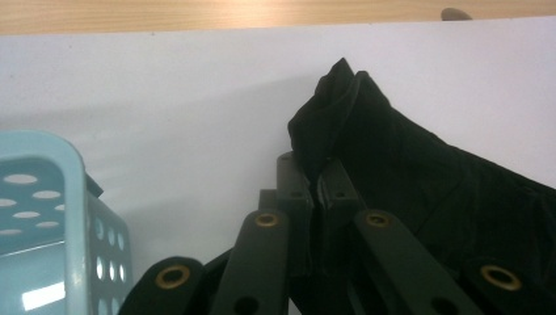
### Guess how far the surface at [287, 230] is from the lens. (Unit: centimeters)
roughly 7.0 centimeters

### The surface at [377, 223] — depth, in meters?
roughly 0.072 meters

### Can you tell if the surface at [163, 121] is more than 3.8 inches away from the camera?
yes

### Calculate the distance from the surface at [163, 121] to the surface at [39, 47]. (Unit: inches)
roughly 4.1 inches

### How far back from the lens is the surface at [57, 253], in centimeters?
roughly 15.0 centimeters

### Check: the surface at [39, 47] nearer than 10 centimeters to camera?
no

